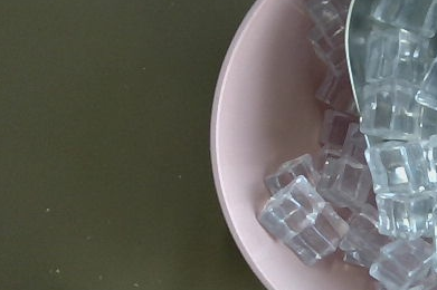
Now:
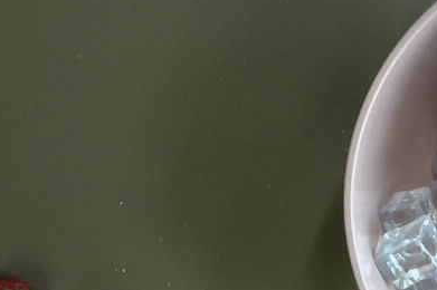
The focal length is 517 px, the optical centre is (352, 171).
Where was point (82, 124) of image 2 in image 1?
[3, 142]
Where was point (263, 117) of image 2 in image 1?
[167, 115]
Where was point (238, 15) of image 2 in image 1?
[134, 25]
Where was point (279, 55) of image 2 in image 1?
[175, 57]
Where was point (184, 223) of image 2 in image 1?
[108, 220]
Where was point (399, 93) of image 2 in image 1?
[260, 71]
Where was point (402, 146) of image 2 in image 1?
[283, 121]
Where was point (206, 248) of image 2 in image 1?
[130, 240]
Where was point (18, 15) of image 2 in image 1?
out of view
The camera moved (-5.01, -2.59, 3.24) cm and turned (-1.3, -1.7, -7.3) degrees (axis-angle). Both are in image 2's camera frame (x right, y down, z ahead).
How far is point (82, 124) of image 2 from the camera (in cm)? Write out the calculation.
Match in image 1: (3, 142)
Lens distortion: small
With the camera's turn undone = (3, 142) rotated by (1.3, 1.7, 7.3) degrees = (31, 88)
Disparity in x = 31 - 82 = -51 px
Pixels from centre = 31 - 352 = -321 px
Depth = (focal length * move right - pixels from centre * move ahead) / disparity = (517 * (-5.01) - (-321) * 3.24) / (-51) = (-2590.17 - (-1040.04)) / (-51) = -1550.13 / (-51) = 30.4 cm
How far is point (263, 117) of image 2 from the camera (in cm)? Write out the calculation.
Match in image 1: (167, 115)
Lens distortion: small
With the camera's turn undone = (167, 115) rotated by (1.3, 1.7, 7.3) degrees = (193, 82)
Disparity in x = 193 - 263 = -70 px
Pixels from centre = 193 - 352 = -159 px
Depth = (focal length * move right - pixels from centre * move ahead) / disparity = (517 * (-5.01) - (-159) * 3.24) / (-70) = (-2590.17 - (-515.16)) / (-70) = -2075.01 / (-70) = 29.6 cm
